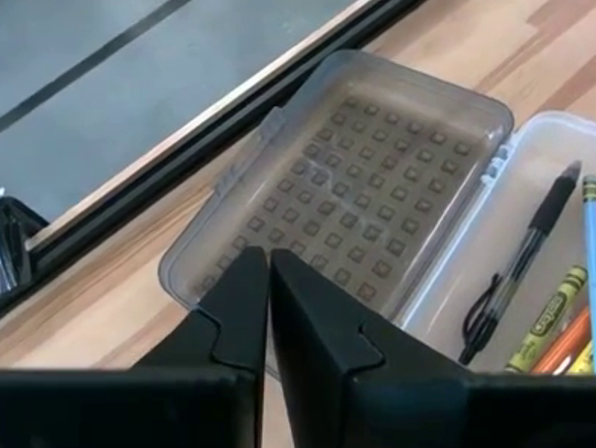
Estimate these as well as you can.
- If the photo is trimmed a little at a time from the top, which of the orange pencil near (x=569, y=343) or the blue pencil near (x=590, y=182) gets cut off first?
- The blue pencil
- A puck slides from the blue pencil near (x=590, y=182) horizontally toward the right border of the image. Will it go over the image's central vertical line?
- No
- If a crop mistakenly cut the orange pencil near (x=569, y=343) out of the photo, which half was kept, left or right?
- Left
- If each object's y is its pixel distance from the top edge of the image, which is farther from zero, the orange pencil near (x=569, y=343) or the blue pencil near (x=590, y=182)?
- The orange pencil
